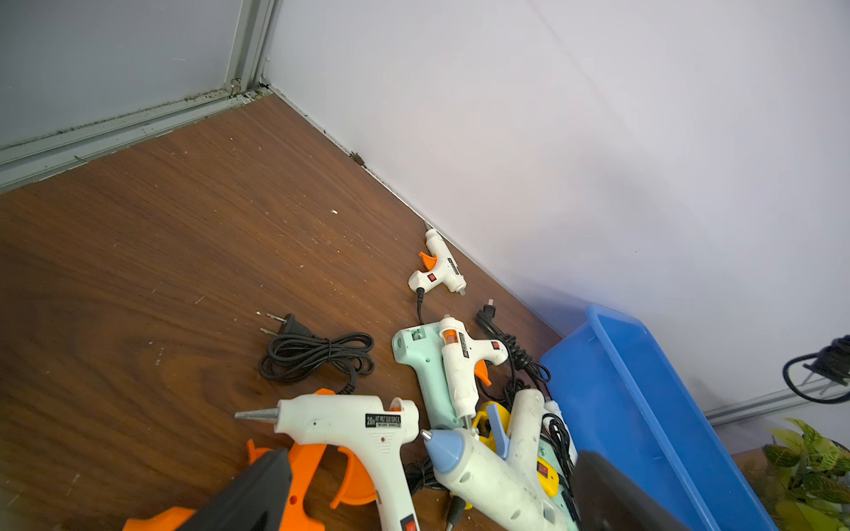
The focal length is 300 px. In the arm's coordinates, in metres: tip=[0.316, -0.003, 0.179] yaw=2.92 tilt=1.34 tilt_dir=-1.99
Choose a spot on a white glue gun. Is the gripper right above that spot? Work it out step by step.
White glue gun: pixel (359, 427)
Going straight down, the gripper lands: below the image
Error right in the image ≈ 0.030 m
Error up in the image ≈ 0.052 m
Image right, in the arm's axes = (cos(yaw), sin(yaw)) = (cos(2.92), sin(2.92)) = (-0.976, 0.220)
Image up, in the arm's axes = (-sin(yaw), cos(yaw)) = (-0.220, -0.976)
Move = error right · image right + error up · image up = 0.030 · (-0.976, 0.220) + 0.052 · (-0.220, -0.976) = (-0.041, -0.044) m
Target = tip + move = (0.316, -0.003) + (-0.041, -0.044) = (0.275, -0.047) m
Distance to move = √((-0.041)² + (-0.044)²) = 0.060 m
Lined up (within 0.02 m)? 0.060 ≥ 0.02, so no
